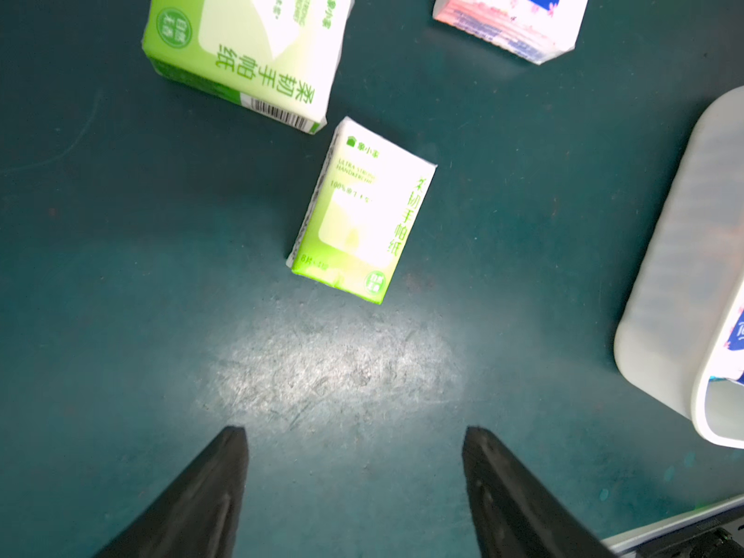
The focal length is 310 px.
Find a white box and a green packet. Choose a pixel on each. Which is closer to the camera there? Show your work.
White box: at (706, 252), depth ~ 19.8 cm
Green packet: at (362, 212), depth ~ 15.0 cm
Comparison: 15.0 < 19.8
Closer to the camera: green packet
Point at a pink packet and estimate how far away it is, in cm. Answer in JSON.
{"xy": [508, 24], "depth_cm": 15.6}
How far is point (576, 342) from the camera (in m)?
0.241
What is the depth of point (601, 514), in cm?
29.5
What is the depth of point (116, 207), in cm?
14.6
